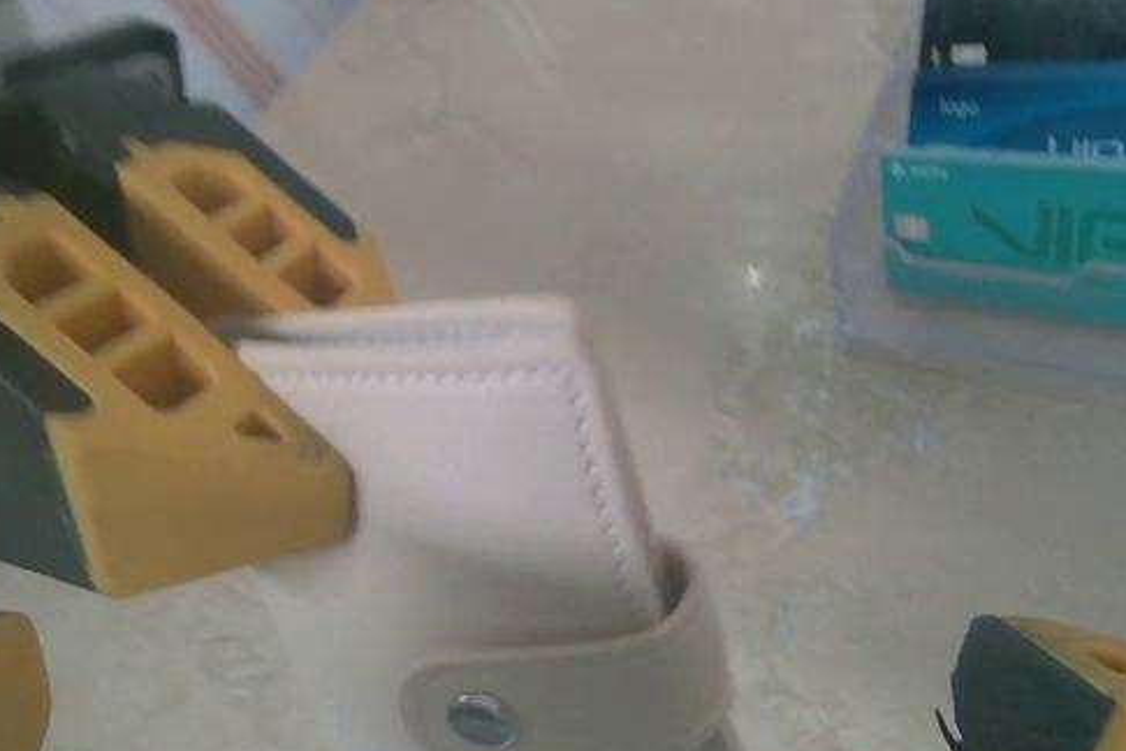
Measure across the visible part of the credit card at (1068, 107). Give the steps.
Real span ≈ 2.9 cm
Opposite edges: (1066, 155), (1071, 65)
Span in the image = √((1071 − 1066)² + (155 − 65)²) = 90 px
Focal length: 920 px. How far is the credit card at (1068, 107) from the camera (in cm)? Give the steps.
Depth = focal length × real span / span in the image = 920 × 2.9 / 90 = 29.6 cm
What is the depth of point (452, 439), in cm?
11.2
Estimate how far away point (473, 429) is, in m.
0.11
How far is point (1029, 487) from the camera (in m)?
0.28
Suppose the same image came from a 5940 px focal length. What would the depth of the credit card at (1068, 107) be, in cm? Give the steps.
Depth = focal length × real span / span in the image = 5940 × 2.9 / 90 = 191.4 cm
